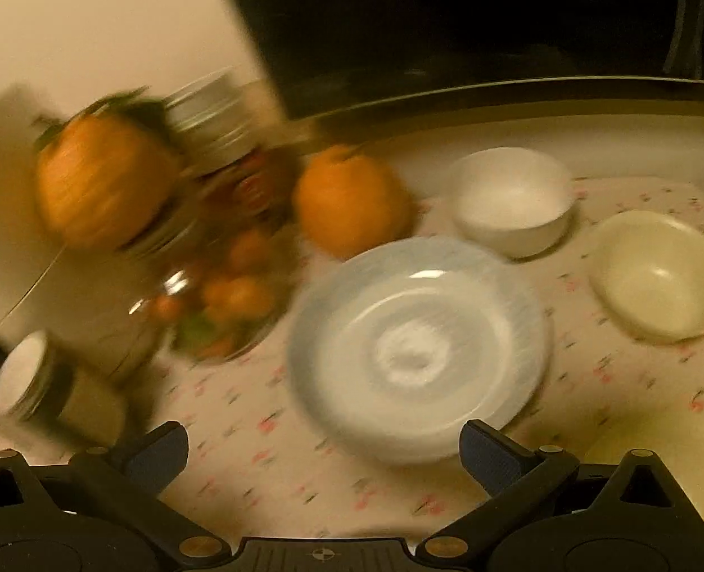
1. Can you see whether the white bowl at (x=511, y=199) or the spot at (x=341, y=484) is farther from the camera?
the white bowl at (x=511, y=199)
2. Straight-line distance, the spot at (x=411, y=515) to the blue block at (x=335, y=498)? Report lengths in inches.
blue block not visible
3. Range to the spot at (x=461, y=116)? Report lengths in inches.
14.3 inches
